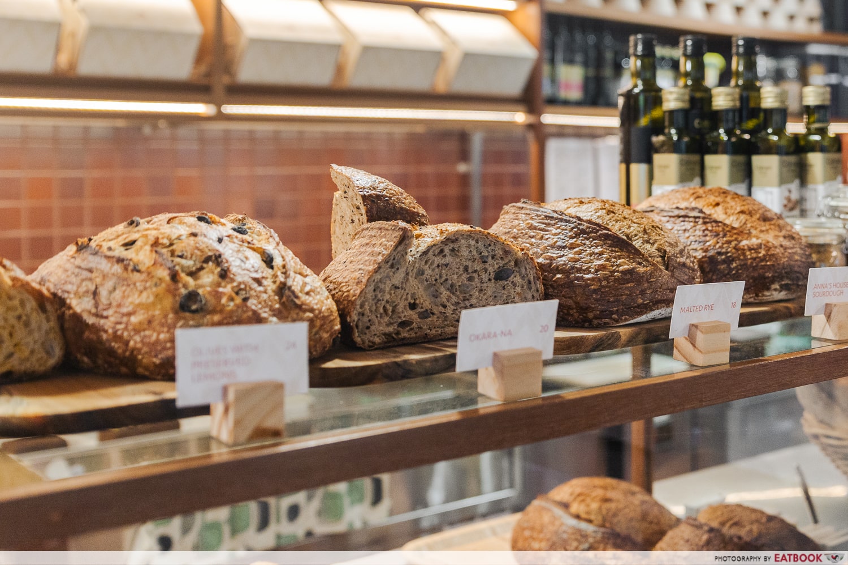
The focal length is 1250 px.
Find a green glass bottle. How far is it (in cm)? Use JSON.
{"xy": [639, 120], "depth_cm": 161.9}
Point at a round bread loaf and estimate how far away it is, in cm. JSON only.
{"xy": [176, 288], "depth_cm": 93.2}
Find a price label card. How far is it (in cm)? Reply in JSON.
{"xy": [239, 359], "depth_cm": 86.9}
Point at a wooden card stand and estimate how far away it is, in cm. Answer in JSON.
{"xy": [249, 412], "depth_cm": 87.7}
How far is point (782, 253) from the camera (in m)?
1.318
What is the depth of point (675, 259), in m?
1.222
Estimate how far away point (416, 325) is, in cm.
108.7
